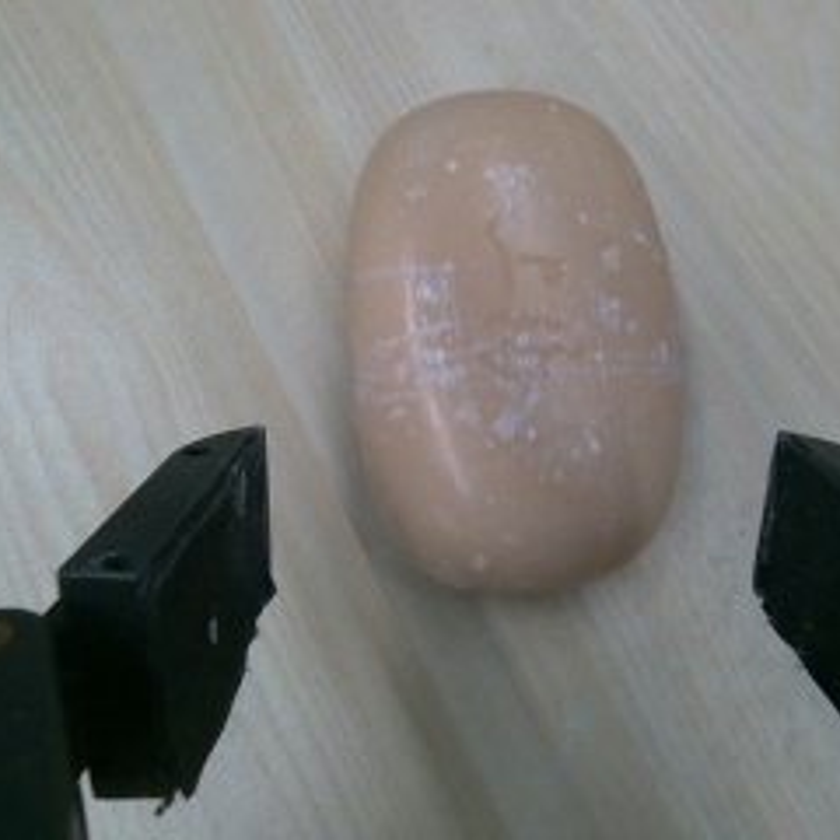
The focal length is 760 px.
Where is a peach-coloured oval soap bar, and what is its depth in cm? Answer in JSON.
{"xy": [516, 358], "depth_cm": 12.3}
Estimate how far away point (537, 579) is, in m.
0.126
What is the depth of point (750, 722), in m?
0.142
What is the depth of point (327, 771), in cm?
13.6
